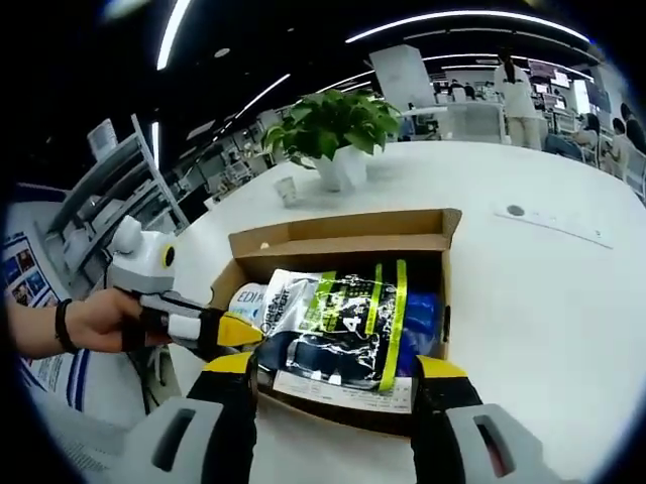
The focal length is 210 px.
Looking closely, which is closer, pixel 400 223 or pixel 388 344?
pixel 388 344

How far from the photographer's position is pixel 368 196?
1.702ft

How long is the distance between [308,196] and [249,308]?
50.5 centimetres

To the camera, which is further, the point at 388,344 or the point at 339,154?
the point at 339,154

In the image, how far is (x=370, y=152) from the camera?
51.1 cm

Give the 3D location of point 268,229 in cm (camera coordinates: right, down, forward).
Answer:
(-12.0, -5.6, 38.2)

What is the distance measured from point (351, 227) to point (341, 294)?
0.193 m

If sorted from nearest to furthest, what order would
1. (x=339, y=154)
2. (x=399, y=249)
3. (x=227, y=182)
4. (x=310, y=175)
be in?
(x=399, y=249) < (x=339, y=154) < (x=310, y=175) < (x=227, y=182)

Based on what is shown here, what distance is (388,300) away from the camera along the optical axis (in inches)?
6.87

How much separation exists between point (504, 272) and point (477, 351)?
12.2 centimetres

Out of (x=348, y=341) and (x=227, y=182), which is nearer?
(x=348, y=341)

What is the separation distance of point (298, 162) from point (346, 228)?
15.82 inches

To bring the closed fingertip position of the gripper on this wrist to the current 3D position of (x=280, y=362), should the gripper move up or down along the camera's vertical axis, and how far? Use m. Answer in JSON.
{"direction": "down", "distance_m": 0.034}

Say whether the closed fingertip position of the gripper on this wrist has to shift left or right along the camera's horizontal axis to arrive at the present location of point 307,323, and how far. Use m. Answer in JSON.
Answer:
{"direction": "left", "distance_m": 0.035}

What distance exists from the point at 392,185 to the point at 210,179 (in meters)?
5.439

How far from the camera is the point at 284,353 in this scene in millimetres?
172

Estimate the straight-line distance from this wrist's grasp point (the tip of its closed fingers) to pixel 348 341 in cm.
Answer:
3.5

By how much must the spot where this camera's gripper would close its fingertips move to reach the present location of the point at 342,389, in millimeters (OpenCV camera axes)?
(-5, 38, 5)

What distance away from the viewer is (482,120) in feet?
3.406

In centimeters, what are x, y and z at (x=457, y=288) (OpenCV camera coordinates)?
(15.5, 3.7, 23.4)

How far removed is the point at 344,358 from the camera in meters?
0.151

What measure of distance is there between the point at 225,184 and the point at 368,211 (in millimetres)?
5249

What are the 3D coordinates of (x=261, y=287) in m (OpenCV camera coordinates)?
(-0.095, 0.038, 0.270)

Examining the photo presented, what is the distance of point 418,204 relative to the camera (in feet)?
1.356

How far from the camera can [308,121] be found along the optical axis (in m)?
0.454

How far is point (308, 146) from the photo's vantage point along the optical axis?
0.501 m

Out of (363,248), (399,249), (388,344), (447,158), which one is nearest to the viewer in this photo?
(388,344)
